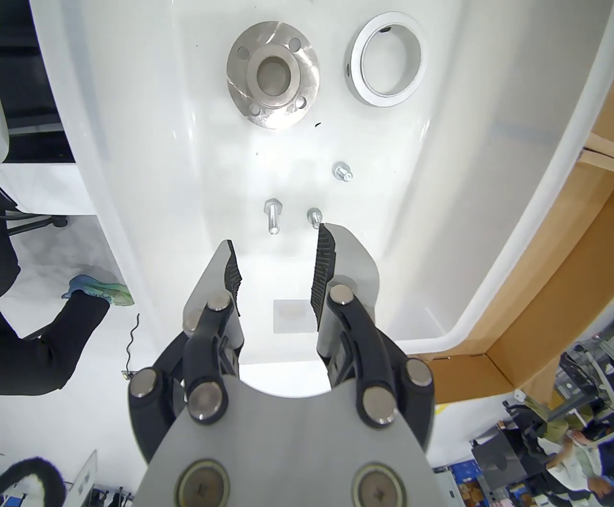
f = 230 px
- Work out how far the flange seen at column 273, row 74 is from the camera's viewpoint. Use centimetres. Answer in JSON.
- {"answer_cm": 12.5}
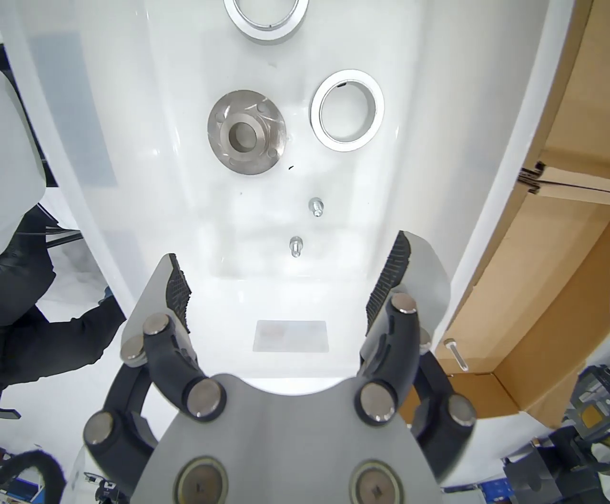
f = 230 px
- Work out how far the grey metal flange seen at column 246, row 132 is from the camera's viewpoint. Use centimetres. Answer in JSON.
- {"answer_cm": 15.0}
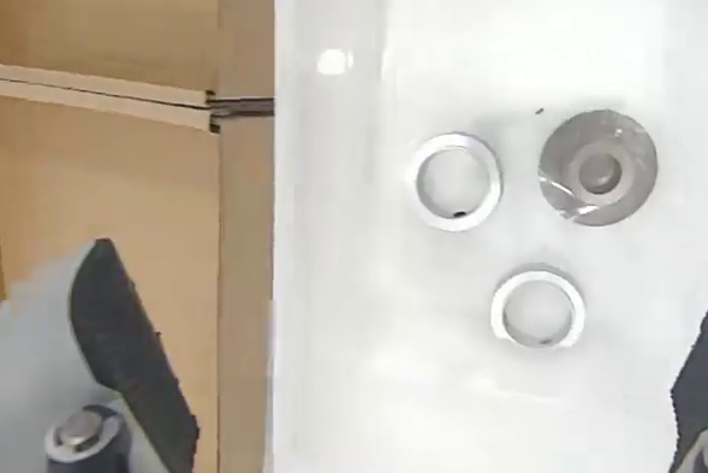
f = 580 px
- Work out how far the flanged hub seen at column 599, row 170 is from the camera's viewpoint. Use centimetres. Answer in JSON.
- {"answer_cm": 26.5}
